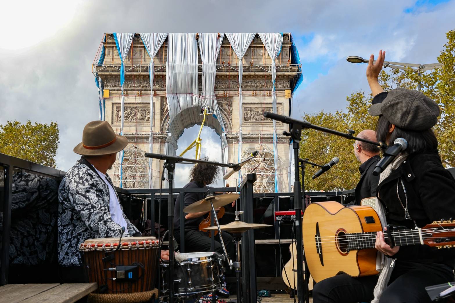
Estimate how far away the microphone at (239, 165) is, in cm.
325.8
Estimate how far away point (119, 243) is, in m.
2.793
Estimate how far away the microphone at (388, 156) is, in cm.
218.8
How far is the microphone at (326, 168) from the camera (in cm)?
434.4
